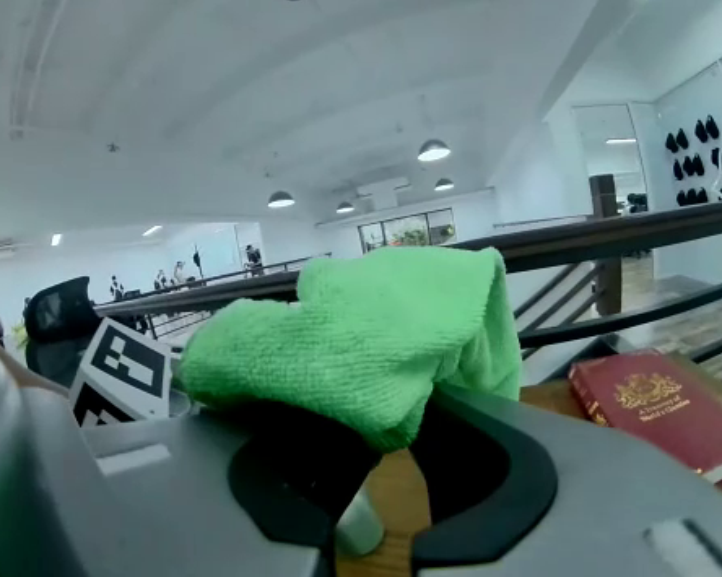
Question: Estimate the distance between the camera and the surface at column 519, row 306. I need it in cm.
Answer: It's about 166 centimeters away.

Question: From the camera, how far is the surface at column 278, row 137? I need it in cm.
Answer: About 385 centimeters from the camera.

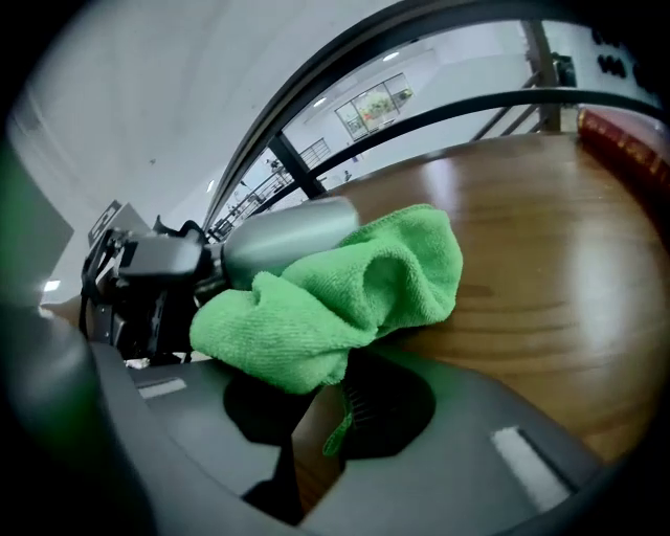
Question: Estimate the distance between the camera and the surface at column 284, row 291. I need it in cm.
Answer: It's about 7 centimeters away.

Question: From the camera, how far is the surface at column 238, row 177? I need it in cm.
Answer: About 55 centimeters from the camera.

